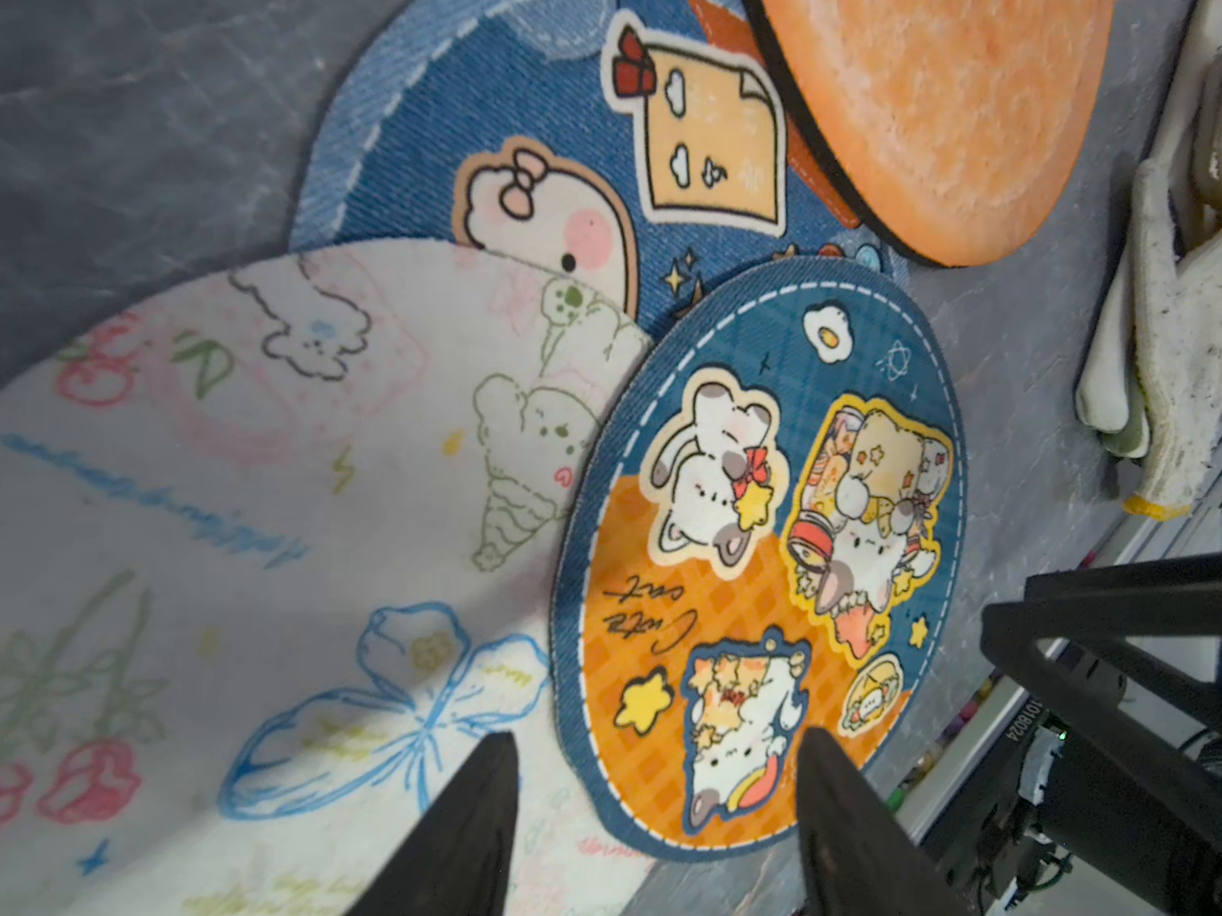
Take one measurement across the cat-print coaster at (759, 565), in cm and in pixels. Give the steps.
Actual size ≈ 17.1 cm
Edges: (687, 859), (834, 261)
Size in pixels = sqrt((834 - 687)^2 + (859 - 261)^2) = 616 px
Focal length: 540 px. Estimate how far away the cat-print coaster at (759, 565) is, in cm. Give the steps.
Depth = focal length * actual size / size in pixels = 540 * 17.1 / 616 = 15.0 cm
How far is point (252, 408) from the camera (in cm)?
9.4
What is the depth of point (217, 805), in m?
0.099
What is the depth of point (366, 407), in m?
0.102
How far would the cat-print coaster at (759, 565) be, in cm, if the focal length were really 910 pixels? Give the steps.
Depth = focal length * actual size / size in pixels = 910 * 17.1 / 616 = 25.3 cm
